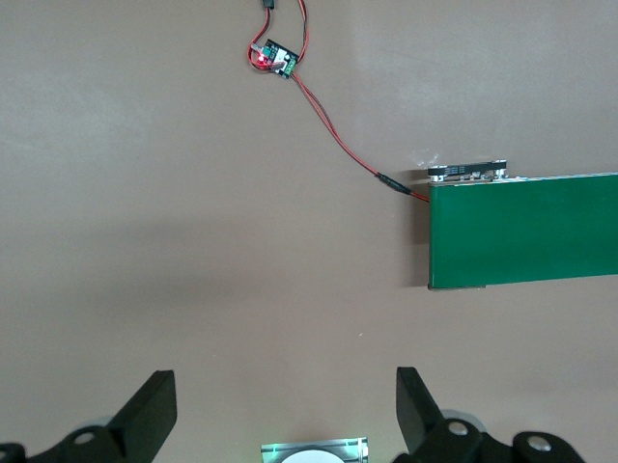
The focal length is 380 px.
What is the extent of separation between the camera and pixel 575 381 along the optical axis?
0.67 meters

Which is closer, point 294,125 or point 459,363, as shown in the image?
point 294,125

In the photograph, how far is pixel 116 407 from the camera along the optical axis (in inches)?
25.59

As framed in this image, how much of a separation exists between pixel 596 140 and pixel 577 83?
0.09m

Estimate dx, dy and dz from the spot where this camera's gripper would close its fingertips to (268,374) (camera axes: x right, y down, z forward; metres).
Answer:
(-0.064, 0.178, 0.481)

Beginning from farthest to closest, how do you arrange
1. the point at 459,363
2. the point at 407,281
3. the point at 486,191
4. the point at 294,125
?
the point at 459,363
the point at 407,281
the point at 294,125
the point at 486,191

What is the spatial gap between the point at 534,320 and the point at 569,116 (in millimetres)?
336

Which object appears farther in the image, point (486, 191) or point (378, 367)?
point (378, 367)

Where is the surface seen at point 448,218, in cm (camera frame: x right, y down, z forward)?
(19.0, -2.4, 51.9)

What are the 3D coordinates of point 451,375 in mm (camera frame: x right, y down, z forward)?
(246, 248, 658)

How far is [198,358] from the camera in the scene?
63.3 centimetres

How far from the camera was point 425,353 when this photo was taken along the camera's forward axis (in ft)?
2.12

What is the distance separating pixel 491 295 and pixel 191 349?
51.3 centimetres

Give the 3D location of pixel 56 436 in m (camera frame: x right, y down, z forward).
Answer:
(-0.454, 0.357, 0.659)

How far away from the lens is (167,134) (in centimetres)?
54.6

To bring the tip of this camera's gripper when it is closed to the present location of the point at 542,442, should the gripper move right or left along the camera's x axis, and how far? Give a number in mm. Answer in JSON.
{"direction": "right", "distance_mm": 69}

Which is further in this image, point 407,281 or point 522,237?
point 407,281

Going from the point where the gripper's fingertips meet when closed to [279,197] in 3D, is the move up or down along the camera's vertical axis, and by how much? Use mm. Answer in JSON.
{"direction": "up", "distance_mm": 121}

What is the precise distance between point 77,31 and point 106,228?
0.910 ft

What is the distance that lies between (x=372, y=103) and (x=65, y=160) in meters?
0.46

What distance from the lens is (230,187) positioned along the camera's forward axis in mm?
568

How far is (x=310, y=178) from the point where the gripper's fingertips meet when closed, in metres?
0.43

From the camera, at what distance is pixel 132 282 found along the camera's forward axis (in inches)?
23.53

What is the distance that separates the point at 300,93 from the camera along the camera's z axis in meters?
0.54

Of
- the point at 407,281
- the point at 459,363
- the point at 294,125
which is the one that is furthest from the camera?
the point at 459,363

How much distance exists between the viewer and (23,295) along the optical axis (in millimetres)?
596

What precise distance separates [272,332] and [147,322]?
0.21 meters
